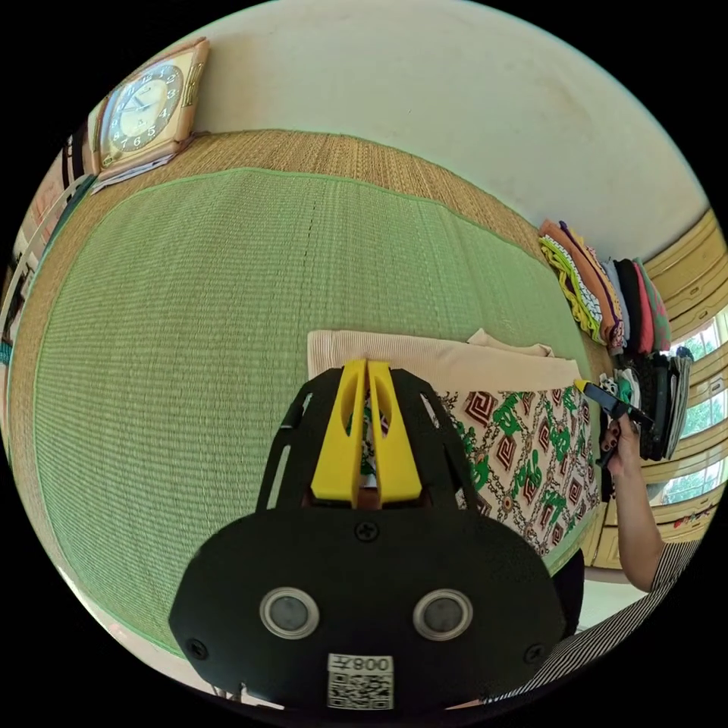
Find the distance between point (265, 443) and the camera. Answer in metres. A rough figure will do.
0.16

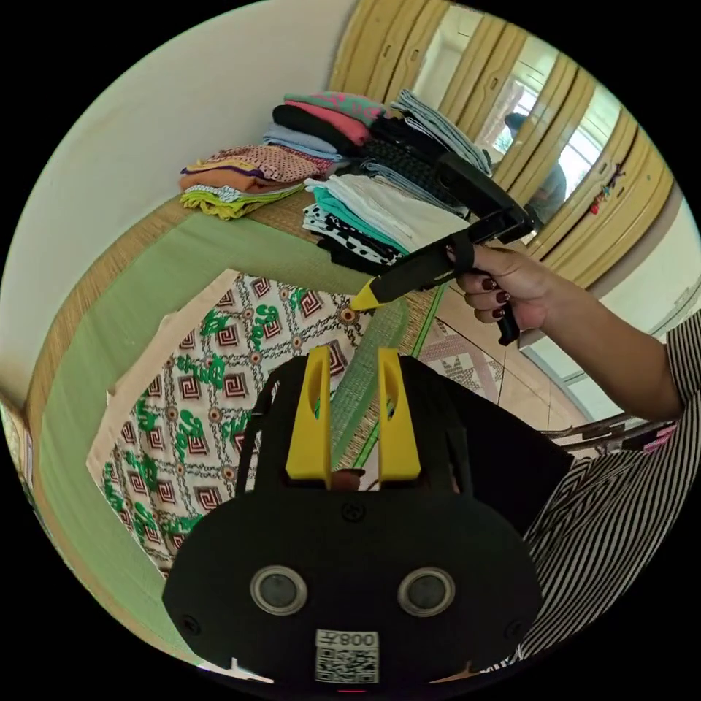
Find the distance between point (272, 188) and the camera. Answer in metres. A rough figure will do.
0.37

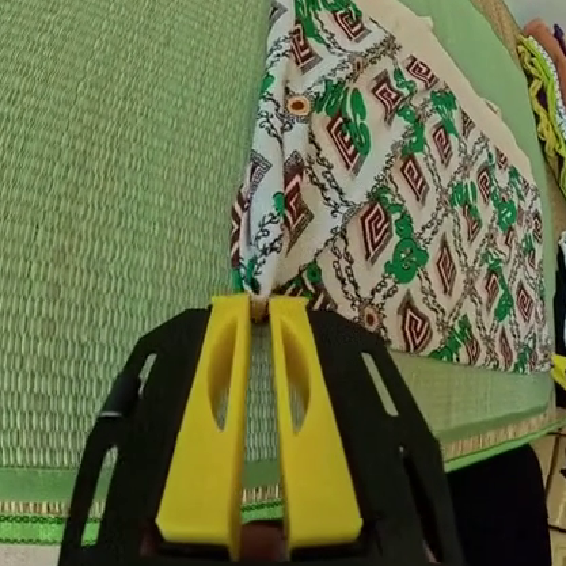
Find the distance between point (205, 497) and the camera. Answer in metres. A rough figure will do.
0.06

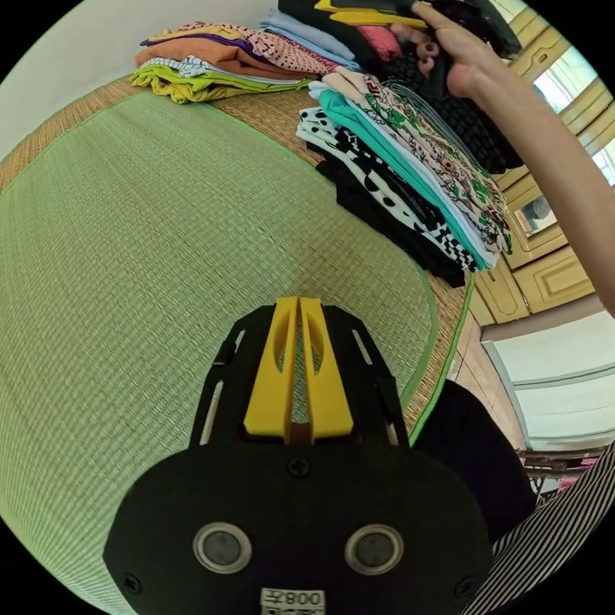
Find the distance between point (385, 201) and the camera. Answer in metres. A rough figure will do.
0.29

